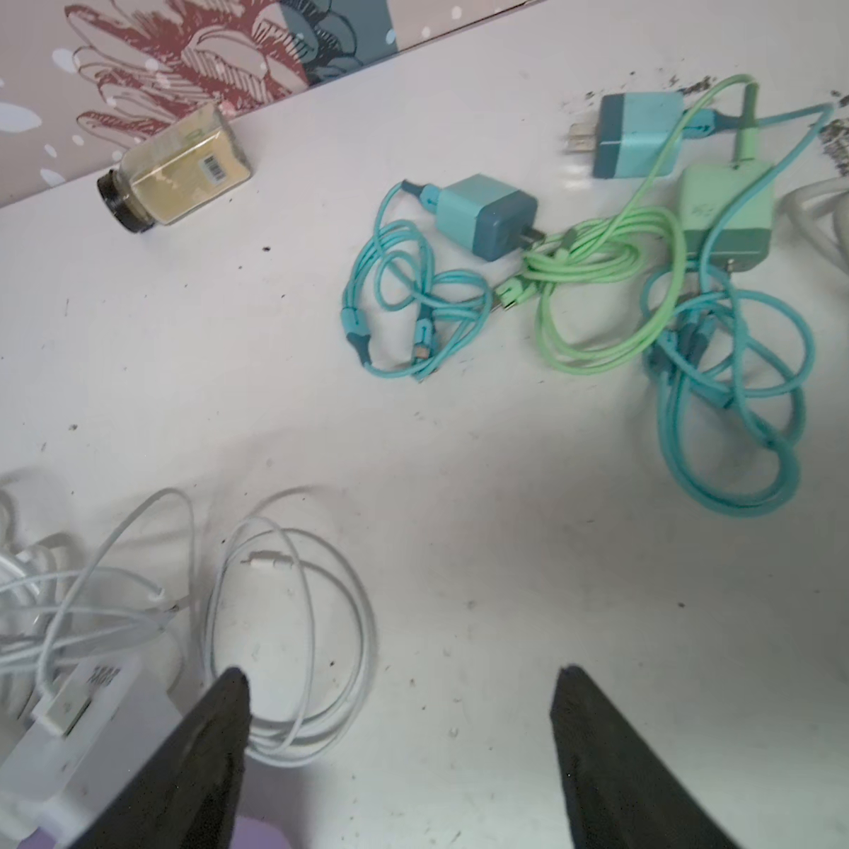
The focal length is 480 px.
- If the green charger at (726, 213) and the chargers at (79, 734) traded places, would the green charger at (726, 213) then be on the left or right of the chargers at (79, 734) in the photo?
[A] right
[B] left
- B
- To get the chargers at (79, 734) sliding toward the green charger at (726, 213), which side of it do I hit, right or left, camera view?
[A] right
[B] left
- B
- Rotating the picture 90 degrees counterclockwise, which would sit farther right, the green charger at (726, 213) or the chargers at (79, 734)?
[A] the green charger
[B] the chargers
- B
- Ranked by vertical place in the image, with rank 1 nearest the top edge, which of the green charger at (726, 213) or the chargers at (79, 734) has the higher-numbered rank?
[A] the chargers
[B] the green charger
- A
